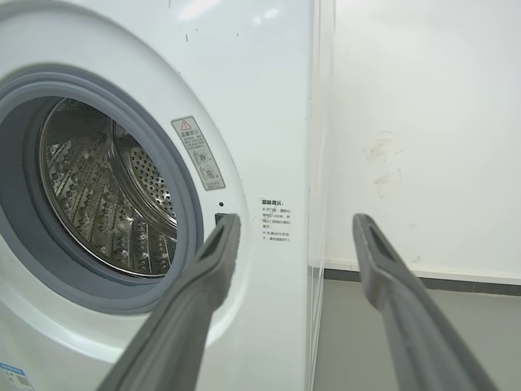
Straight-line distance, the washing machine at pixel x=124, y=117 to the printed notice at pixel x=274, y=211: 19 cm.
In reality, the printed notice at pixel x=274, y=211 is 3 cm wide.
